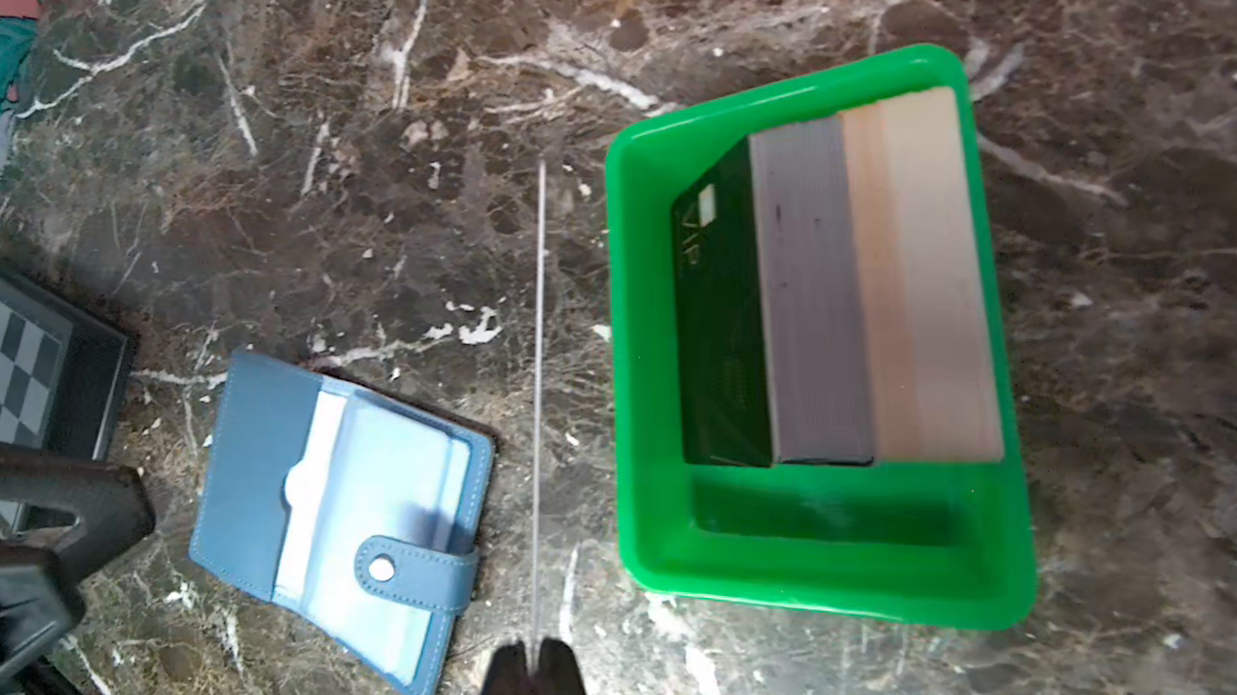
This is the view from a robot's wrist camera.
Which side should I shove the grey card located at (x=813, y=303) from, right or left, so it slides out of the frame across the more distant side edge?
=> Right.
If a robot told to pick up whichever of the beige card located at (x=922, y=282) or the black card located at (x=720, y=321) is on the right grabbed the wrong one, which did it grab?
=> The black card.
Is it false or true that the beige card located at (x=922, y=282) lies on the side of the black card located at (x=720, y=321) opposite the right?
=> False.
